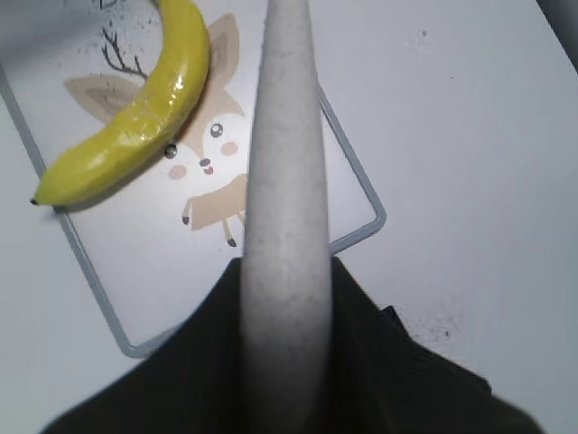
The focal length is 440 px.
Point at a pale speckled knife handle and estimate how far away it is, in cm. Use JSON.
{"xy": [285, 280], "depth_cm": 8.6}
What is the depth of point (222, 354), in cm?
7.5
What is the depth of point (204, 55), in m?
0.32
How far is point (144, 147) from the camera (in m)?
0.31
